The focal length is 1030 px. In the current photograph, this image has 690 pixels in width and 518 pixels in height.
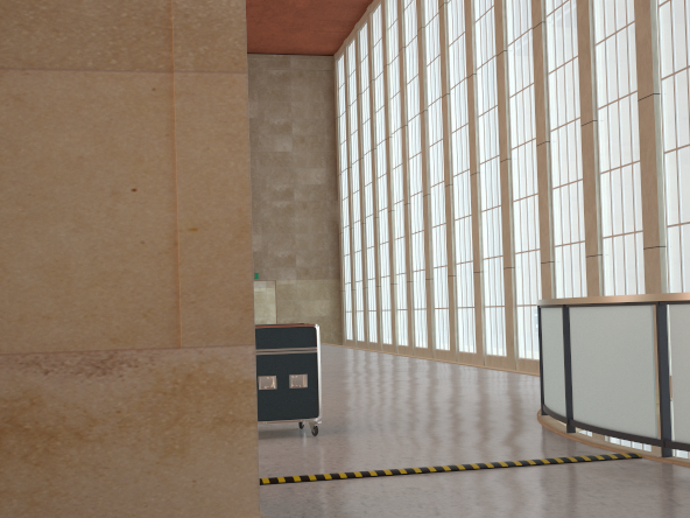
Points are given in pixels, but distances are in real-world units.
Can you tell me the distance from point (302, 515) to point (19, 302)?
2.89 metres

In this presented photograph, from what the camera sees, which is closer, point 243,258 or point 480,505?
point 243,258

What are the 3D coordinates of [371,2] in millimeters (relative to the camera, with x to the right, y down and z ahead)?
(1354, -13000, 52781)

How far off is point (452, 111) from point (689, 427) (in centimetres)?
2999

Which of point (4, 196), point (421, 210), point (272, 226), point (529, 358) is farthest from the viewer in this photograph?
point (272, 226)

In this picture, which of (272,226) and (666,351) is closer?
(666,351)

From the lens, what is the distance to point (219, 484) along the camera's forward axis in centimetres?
772

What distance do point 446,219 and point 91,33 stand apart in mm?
32786

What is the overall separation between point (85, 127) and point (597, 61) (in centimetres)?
2118

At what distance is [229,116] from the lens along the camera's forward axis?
7.89 metres

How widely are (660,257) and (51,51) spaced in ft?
59.5

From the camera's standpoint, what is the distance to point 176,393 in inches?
303

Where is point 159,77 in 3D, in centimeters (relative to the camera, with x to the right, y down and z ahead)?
(-139, -136, 784)

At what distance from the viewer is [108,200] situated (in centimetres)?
772

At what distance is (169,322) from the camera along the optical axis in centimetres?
775

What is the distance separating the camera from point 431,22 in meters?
42.2

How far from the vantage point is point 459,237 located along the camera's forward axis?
38811mm

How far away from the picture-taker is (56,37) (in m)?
7.72

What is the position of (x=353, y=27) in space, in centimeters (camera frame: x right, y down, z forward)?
(51, -1275, 5725)

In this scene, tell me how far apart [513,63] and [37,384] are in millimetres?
27391

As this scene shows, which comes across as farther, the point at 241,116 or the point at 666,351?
the point at 666,351

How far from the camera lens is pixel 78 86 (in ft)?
25.4

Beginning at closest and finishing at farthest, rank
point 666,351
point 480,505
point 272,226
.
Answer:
point 480,505 → point 666,351 → point 272,226
